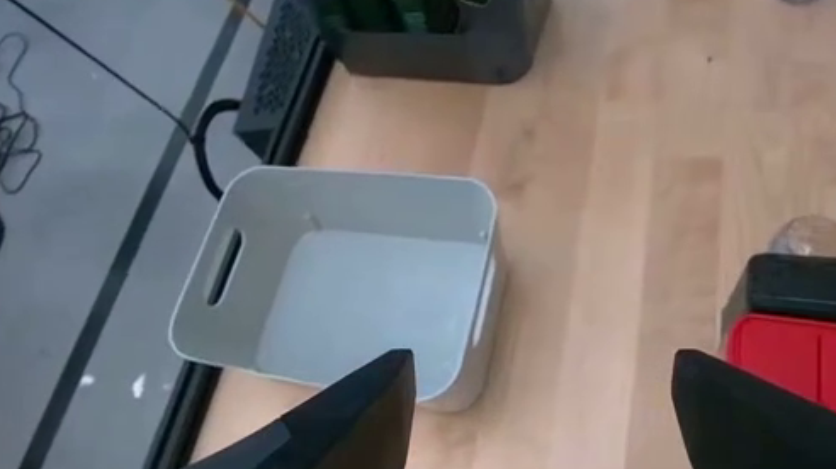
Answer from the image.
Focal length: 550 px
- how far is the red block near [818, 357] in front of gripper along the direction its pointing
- Still 13.3 centimeters.
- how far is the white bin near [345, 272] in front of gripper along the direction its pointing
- Still 30.1 centimeters.
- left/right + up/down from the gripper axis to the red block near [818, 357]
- In the gripper frame, pointing the fingers straight at the red block near [818, 357] calls for a shift of 14.2 centimeters to the right and 6.4 centimeters down.
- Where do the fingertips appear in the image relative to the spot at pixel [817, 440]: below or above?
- In the image, the fingertips are above the spot at pixel [817, 440].
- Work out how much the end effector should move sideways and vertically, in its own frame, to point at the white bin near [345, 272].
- You'd move 12.3 centimeters to the left and 7.9 centimeters down.
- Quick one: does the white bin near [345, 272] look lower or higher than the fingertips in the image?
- In the image, the white bin near [345, 272] appears higher than the fingertips.
